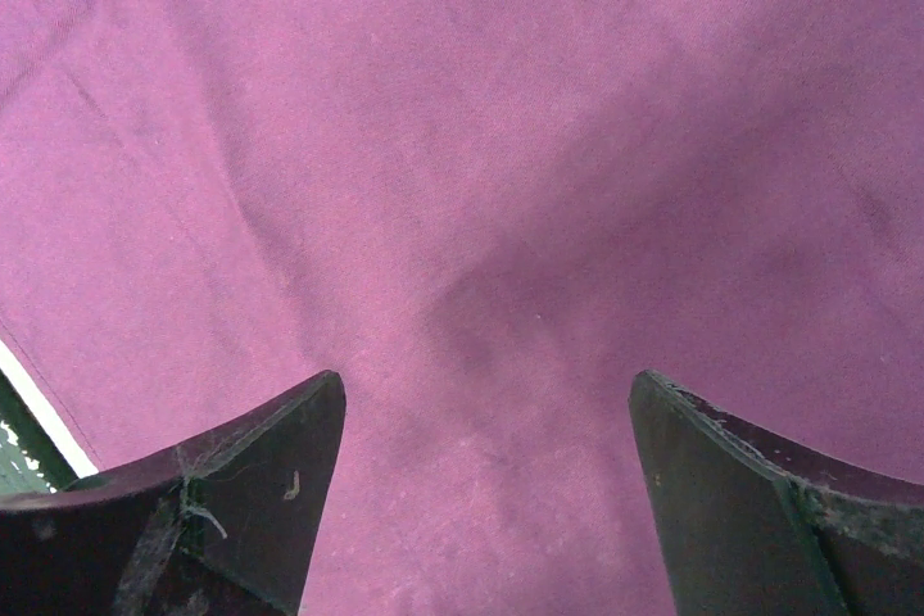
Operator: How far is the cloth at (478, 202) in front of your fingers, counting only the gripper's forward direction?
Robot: 0.071 meters
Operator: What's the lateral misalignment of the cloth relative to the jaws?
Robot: Left: 0.003 meters
